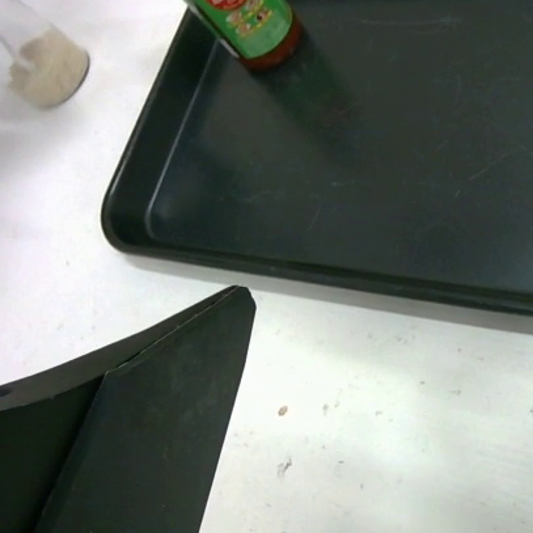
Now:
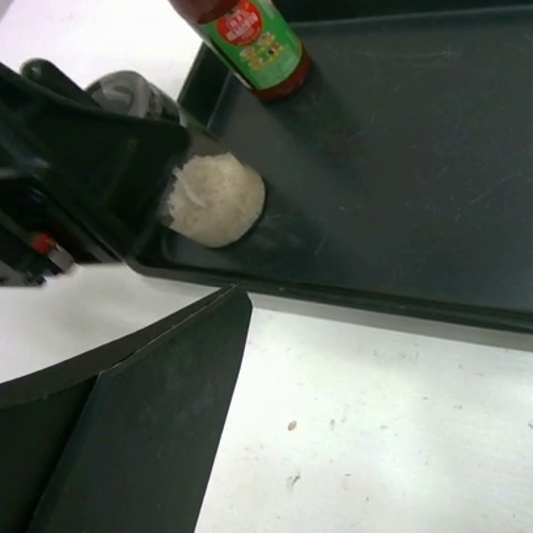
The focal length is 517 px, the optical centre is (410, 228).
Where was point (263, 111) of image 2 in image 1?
[251, 82]
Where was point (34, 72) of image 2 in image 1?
moved
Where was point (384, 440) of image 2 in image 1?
[379, 426]
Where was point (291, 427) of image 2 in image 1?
[282, 412]
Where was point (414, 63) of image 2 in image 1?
[411, 31]
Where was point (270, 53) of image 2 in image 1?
[258, 18]
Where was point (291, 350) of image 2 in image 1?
[281, 332]
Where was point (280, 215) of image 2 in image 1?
[270, 191]
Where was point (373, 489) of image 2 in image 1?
[368, 476]
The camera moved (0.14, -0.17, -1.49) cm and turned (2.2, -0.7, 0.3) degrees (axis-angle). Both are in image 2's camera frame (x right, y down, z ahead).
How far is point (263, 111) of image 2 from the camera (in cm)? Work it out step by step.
Match in image 1: (251, 82)
Lens distortion: small
Corrected for the turn = (251, 82) rotated by (-2.2, 0.7, -0.3) degrees = (259, 105)
Disparity in y = 105 - 111 = -6 px, too small to triangulate
Estimated depth ~ 38.7 cm
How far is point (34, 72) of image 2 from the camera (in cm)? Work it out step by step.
Match in image 1: it moved, so can't triangulate
Estimated depth ~ 23.3 cm
